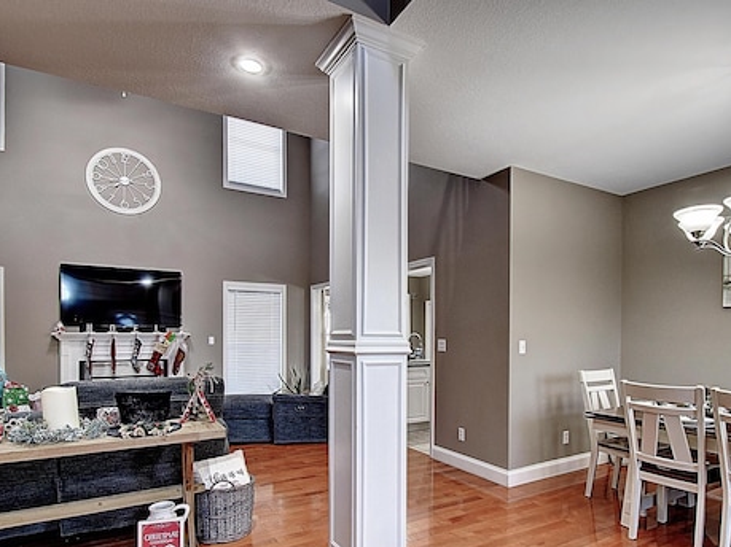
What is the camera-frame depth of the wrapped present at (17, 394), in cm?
372.9
